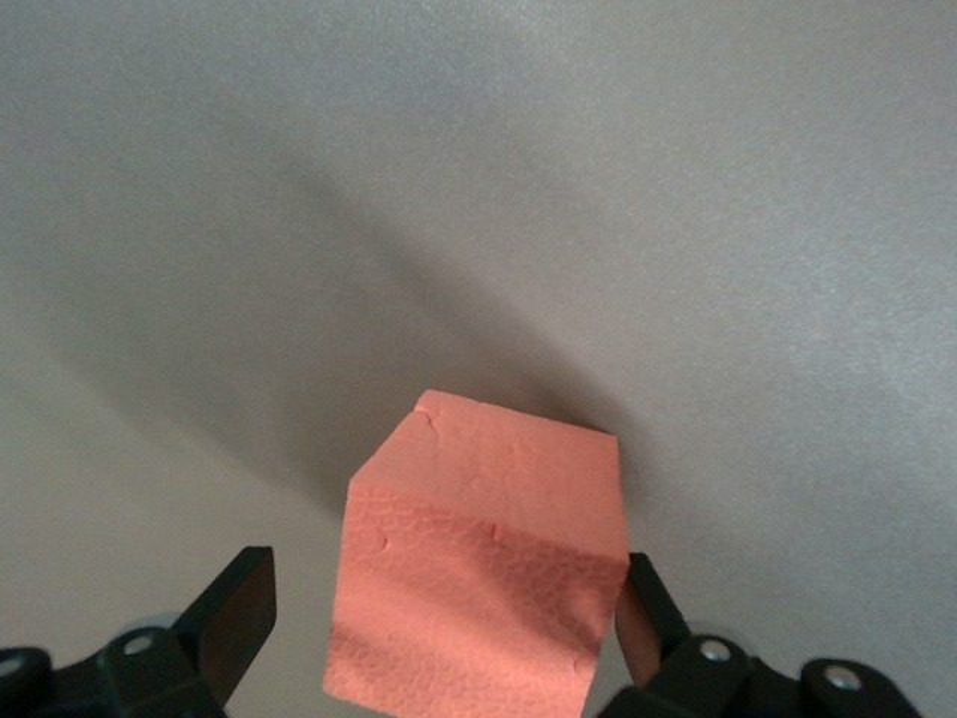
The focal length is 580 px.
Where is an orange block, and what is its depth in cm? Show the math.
Pixel: (483, 561)
Edges: (343, 545), (623, 579)
Span in the image = √((623 − 343)² + (579 − 545)²) = 282 px
True span ≈ 5.9 cm
Depth = focal length × true span / span in the image = 580 × 5.9 / 282 = 12.1 cm
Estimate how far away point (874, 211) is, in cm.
14.0
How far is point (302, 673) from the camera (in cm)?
21.2
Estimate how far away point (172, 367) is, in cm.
18.8
